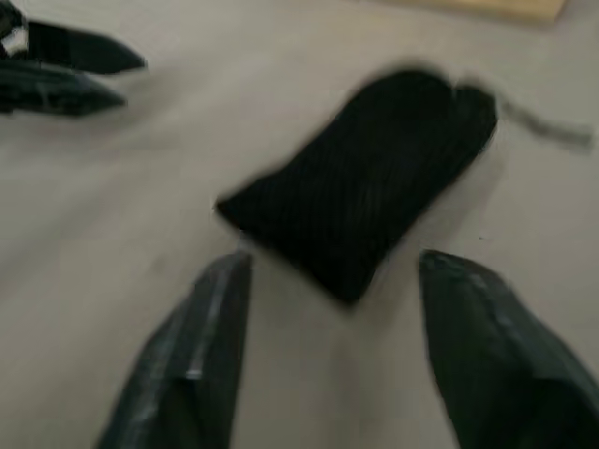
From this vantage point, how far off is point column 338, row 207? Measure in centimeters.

16.7 cm

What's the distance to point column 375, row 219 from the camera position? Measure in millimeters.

164 mm

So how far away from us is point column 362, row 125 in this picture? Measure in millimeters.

203 mm

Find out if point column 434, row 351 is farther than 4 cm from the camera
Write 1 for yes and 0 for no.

1

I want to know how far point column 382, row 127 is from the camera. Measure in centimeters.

20.1 cm

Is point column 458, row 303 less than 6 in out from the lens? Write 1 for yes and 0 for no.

1

